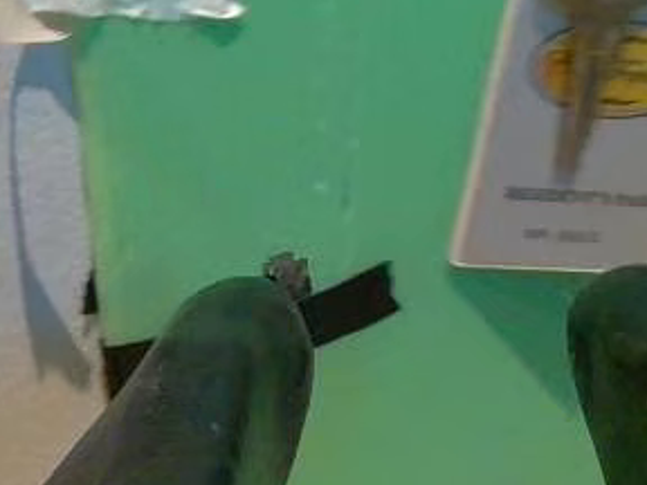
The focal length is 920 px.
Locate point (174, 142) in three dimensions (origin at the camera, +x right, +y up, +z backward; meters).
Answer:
(-0.025, 0.017, -0.156)

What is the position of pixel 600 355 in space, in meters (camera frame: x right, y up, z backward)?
(0.028, -0.011, -0.090)

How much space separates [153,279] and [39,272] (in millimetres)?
20

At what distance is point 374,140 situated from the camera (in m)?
0.172

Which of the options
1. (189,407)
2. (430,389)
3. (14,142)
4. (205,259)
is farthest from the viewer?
(430,389)

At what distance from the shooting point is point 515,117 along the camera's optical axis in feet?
0.594

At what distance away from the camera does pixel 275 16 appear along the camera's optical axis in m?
0.152

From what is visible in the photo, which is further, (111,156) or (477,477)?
(477,477)

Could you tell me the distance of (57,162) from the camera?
0.497 feet

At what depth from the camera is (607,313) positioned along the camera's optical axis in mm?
90

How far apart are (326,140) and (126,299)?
0.046 metres

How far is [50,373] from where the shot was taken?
173 mm

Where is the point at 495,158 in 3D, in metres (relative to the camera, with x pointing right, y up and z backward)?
(0.035, 0.017, -0.185)

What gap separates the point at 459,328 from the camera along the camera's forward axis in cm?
20.8

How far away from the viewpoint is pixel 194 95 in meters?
0.153

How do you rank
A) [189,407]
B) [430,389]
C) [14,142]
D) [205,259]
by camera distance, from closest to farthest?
[189,407] → [14,142] → [205,259] → [430,389]

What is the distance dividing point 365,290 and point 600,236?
0.179 feet

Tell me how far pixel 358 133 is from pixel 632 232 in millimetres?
71

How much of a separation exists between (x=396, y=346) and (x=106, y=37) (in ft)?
0.310

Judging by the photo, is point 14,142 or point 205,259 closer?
point 14,142

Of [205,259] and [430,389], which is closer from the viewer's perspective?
[205,259]

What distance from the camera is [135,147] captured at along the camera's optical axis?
0.504 ft
